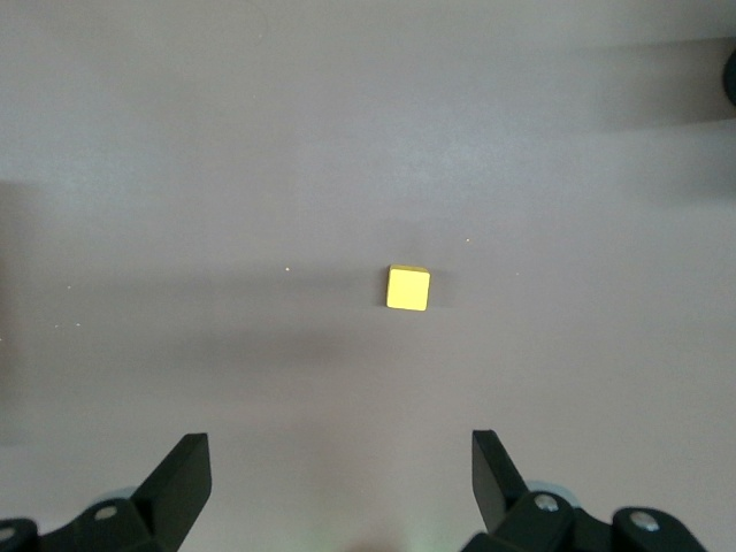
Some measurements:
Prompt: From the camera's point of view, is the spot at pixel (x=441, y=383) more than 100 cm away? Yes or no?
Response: no

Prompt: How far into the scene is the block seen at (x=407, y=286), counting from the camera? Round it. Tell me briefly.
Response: Roughly 56 cm.

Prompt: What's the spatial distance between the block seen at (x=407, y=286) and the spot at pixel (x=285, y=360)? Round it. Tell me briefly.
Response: About 21 cm.

